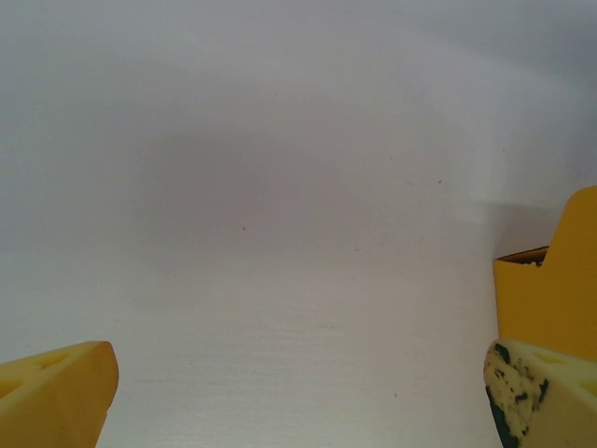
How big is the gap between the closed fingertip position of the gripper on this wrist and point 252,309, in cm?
9.4

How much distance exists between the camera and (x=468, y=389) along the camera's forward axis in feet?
0.680

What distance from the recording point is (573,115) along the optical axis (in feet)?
0.844

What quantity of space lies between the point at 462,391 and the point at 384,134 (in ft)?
0.505

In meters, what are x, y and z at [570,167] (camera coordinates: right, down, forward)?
(0.190, -0.039, 0.250)

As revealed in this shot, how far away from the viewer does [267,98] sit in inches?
7.92

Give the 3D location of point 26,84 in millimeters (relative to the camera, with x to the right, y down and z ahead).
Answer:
(-127, -66, 172)

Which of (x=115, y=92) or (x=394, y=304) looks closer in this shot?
(x=115, y=92)

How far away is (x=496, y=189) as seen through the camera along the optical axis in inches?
9.12

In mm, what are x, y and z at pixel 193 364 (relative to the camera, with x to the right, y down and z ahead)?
(-48, 67, 173)

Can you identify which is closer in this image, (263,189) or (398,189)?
(263,189)

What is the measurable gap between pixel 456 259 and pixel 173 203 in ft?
0.538

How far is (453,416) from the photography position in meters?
0.203

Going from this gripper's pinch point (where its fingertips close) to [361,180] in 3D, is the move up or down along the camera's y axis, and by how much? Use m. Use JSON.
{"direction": "up", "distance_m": 0.059}

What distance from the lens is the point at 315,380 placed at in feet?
0.610

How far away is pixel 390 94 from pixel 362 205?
73 mm

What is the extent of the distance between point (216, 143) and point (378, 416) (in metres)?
0.167

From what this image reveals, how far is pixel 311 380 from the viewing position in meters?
0.186

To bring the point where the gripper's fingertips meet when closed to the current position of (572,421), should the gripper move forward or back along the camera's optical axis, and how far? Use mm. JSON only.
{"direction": "back", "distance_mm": 26}

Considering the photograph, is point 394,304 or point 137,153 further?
point 394,304

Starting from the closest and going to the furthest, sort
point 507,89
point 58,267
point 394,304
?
point 58,267, point 394,304, point 507,89

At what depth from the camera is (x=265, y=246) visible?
0.622 feet

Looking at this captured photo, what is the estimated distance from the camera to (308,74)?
210 mm

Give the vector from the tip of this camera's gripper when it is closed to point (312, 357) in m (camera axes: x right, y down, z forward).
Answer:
(0.007, 0.034, 0.094)

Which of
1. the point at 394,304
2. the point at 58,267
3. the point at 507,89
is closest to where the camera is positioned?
the point at 58,267

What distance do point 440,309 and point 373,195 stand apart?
7.6cm

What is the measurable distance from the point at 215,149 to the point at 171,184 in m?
0.029
